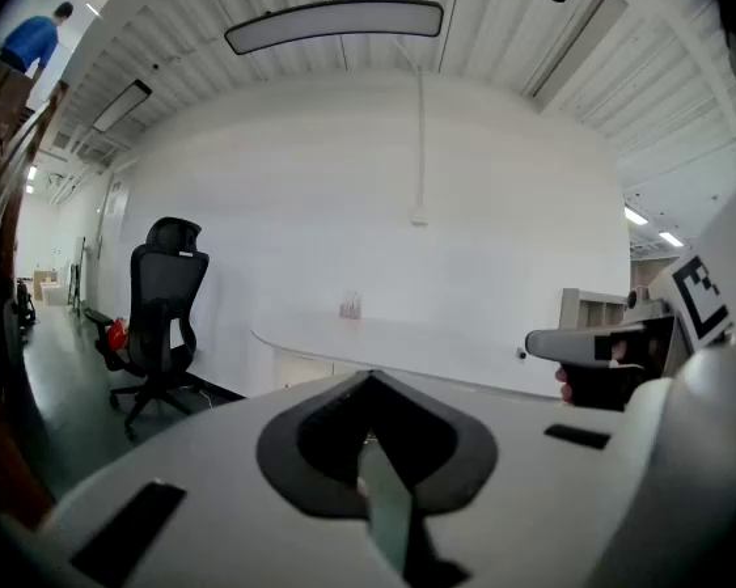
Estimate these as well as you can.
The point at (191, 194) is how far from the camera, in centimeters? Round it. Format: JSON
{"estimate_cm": 109}
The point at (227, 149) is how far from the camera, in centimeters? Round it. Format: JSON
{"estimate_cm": 105}
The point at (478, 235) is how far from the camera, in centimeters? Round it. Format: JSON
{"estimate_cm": 95}
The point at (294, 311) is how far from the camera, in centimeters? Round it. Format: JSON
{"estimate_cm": 107}
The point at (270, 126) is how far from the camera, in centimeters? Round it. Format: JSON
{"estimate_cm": 101}
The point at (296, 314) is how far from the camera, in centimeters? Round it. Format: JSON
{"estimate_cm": 107}
